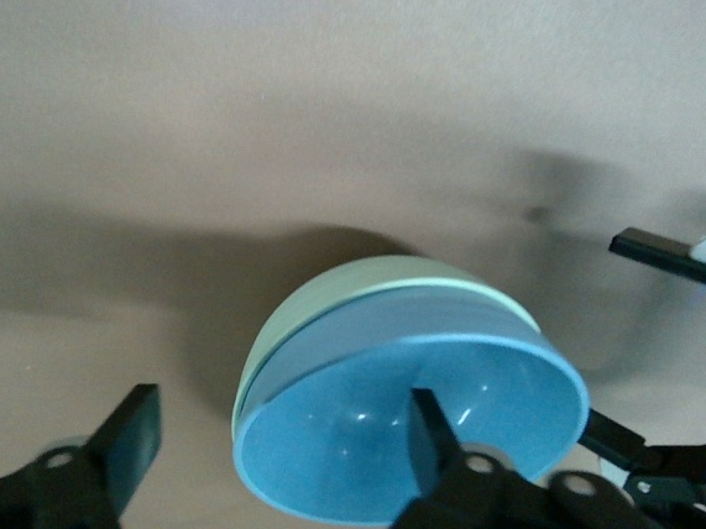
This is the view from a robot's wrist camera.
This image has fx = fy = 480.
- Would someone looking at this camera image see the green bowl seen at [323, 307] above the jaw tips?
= yes
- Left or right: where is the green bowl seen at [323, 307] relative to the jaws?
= right
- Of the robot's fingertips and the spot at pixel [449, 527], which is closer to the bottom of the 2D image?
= the spot at pixel [449, 527]
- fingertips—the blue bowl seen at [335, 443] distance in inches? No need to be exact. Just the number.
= 3
